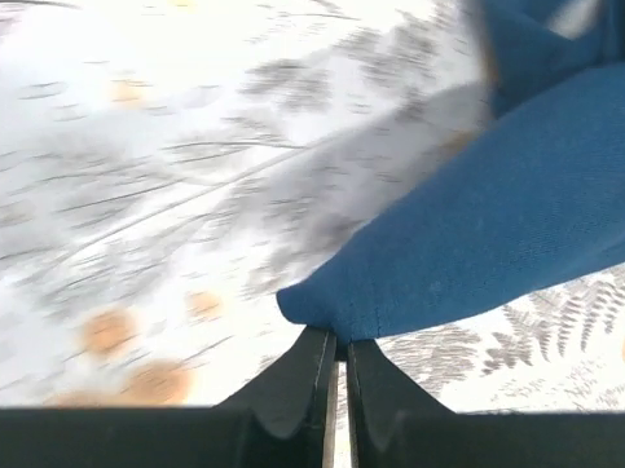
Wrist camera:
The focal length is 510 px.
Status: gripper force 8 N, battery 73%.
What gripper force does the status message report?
8 N
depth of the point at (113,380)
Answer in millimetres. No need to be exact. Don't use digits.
two hundred forty-two millimetres
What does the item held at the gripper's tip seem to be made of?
Soft fabric
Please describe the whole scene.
A dark gripper at the bottom of the view is holding the end of a piece of blue cloth, which stretches off to the right. Beneath it is a pale surface with a grey and tan pattern, partly blurred.
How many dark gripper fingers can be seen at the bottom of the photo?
There are two dark gripper fingers.
